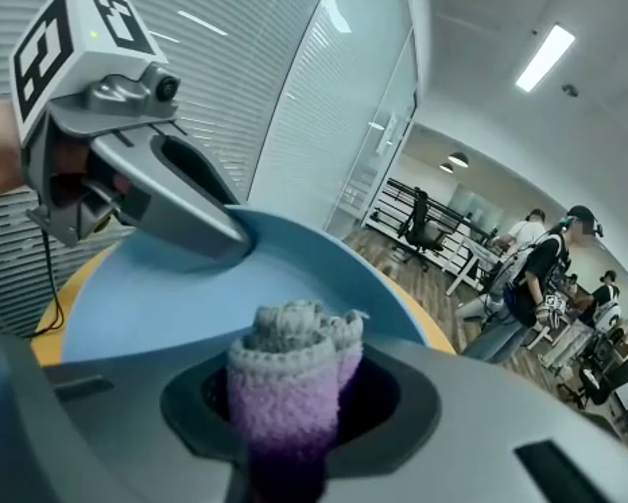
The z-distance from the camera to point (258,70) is 0.49 meters.
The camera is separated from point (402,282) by 2.46 meters.
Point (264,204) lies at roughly 0.93 meters from the camera.
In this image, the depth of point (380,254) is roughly 2.94 meters.
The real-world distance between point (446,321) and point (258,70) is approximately 2.68 meters.
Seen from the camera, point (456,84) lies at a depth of 2.33 meters.
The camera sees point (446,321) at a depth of 2.06 meters.
